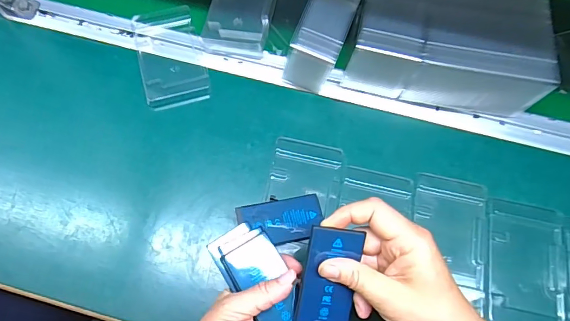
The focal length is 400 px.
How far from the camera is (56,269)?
0.39m

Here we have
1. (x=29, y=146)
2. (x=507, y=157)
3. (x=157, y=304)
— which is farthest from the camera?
(x=507, y=157)

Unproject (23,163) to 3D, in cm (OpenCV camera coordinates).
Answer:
(-29.4, 0.3, 42.0)

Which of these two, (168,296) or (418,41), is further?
(418,41)

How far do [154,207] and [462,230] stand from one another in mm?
329

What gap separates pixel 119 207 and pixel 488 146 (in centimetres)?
41.9

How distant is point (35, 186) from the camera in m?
0.41

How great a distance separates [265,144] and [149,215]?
0.15 metres

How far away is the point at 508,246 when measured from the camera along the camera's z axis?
438 millimetres

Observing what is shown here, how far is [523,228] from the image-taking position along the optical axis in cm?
44.3

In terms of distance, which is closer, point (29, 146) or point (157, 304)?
point (157, 304)

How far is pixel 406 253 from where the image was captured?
0.30 meters

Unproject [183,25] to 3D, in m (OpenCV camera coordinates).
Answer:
(-0.130, -0.171, 0.492)

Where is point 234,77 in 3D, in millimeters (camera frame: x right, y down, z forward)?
(-63, -102, 484)

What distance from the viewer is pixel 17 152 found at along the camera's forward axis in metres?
0.42

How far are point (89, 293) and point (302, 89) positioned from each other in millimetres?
319

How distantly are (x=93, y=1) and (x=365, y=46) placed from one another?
0.62m

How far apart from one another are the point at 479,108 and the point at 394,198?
15.4 centimetres

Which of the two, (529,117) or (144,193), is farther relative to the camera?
(529,117)

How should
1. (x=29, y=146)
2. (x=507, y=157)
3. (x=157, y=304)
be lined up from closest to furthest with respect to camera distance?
(x=157, y=304), (x=29, y=146), (x=507, y=157)

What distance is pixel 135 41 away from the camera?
486mm

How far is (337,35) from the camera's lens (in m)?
0.42

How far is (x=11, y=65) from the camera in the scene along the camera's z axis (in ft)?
1.52
